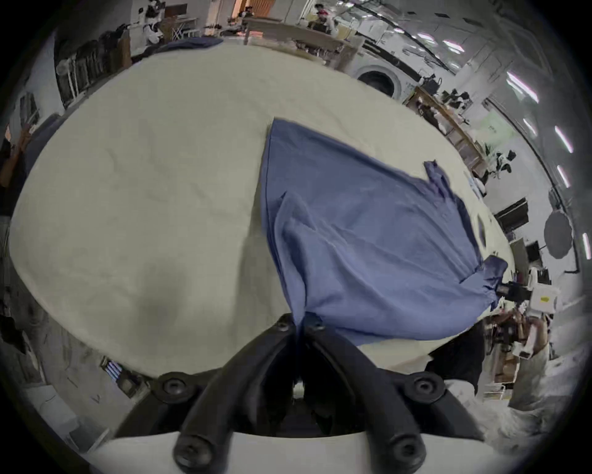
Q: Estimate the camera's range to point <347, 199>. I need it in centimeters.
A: 24.6
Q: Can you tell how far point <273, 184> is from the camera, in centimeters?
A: 21.6
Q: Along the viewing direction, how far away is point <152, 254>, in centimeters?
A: 13.9
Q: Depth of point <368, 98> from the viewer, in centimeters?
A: 53.0
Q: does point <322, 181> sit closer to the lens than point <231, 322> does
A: no
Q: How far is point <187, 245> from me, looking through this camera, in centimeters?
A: 15.6
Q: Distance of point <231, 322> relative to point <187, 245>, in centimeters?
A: 8.7
